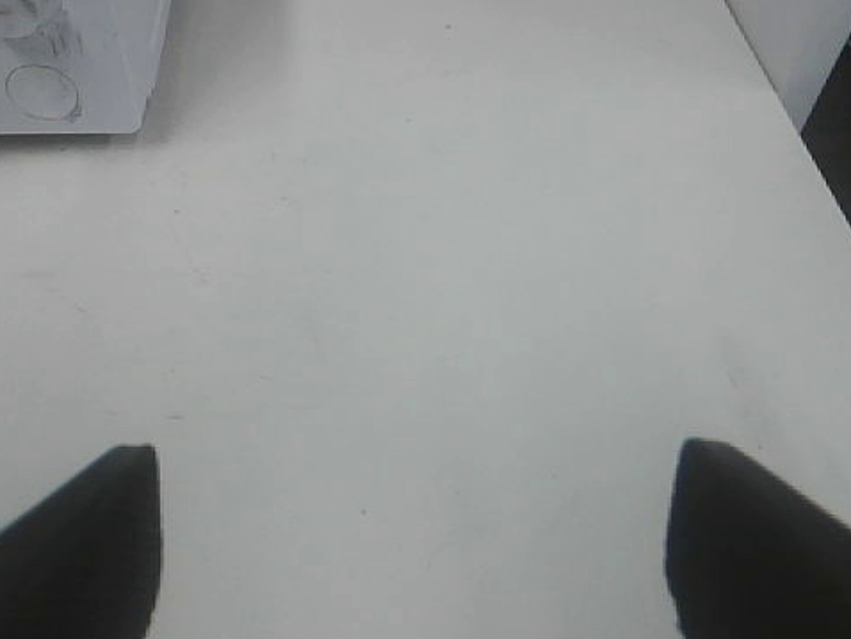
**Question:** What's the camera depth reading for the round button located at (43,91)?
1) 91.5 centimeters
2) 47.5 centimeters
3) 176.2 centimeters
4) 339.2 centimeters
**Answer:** 2)

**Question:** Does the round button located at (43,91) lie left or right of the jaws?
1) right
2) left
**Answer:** 2)

